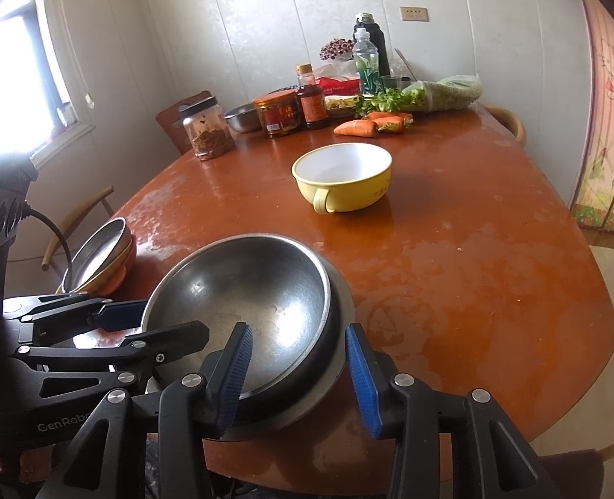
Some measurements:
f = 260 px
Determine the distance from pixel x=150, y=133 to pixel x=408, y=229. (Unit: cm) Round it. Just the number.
150

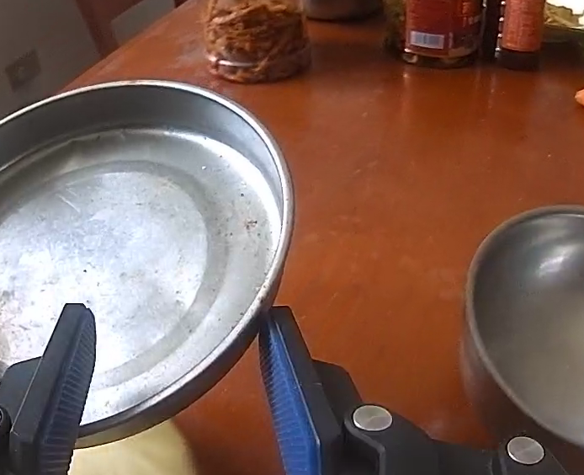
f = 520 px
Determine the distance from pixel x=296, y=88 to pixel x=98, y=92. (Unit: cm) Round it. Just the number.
27

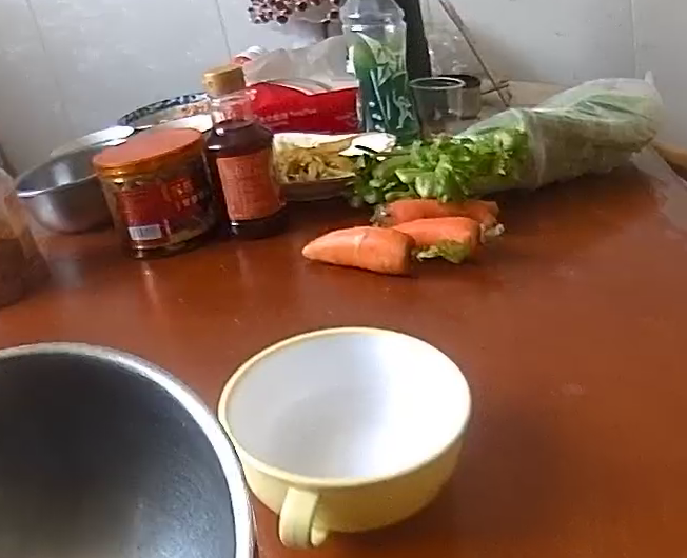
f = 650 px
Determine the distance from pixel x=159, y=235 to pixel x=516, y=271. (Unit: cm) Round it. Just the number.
30

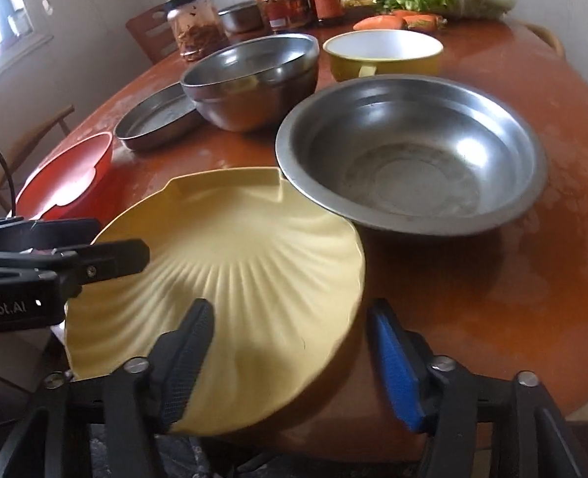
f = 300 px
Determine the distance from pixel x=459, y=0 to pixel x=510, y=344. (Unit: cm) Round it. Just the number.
61

